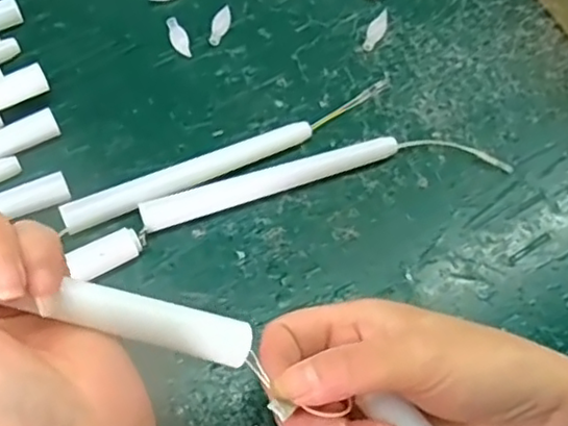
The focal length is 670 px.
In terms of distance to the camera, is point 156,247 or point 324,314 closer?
point 324,314

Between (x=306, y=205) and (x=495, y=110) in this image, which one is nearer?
(x=306, y=205)

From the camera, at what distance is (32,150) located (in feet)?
1.266

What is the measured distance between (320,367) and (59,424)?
101 millimetres

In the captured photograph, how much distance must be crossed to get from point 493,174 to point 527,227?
3.6cm

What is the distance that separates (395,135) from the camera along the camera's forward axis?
0.420m

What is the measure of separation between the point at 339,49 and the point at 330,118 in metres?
0.052

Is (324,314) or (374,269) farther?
(374,269)

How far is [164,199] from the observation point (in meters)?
0.373

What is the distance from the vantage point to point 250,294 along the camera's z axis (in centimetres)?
36.3

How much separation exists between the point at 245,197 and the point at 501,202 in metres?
0.144

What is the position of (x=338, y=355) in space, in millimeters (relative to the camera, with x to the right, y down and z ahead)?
(19, 53, 252)

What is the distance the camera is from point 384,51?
0.445 meters

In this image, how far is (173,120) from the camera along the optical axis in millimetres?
409

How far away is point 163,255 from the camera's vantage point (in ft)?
1.203

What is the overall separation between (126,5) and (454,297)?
0.904 feet

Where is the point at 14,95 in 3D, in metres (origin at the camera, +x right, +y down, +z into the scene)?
(-0.161, -0.071, 0.390)

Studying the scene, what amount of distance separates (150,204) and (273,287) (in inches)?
3.22

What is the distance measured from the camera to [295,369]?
0.255 m

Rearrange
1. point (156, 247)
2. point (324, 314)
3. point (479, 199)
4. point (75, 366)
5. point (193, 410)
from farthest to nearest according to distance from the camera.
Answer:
point (479, 199) → point (156, 247) → point (193, 410) → point (324, 314) → point (75, 366)

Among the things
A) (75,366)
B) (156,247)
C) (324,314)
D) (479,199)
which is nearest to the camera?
(75,366)

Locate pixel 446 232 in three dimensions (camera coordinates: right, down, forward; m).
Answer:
(0.088, 0.012, 0.393)

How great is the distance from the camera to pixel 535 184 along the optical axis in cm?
41.4
